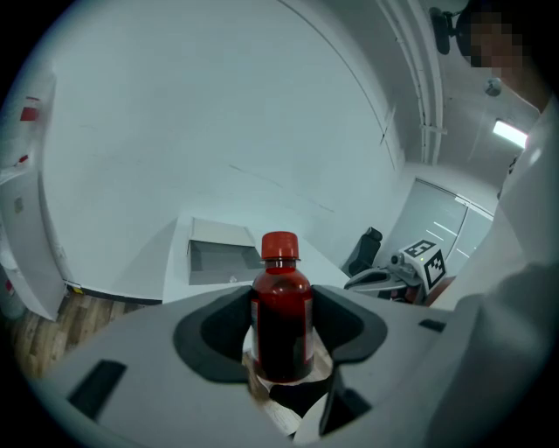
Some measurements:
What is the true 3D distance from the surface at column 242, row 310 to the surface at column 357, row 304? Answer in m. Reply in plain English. Approximately 0.079 m.
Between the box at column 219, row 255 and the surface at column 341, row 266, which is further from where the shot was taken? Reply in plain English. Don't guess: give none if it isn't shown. The more distant is the surface at column 341, row 266.
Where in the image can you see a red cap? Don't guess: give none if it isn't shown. column 279, row 246
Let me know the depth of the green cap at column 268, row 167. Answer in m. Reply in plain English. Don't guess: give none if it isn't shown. none
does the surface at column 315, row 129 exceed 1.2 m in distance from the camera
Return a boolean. false
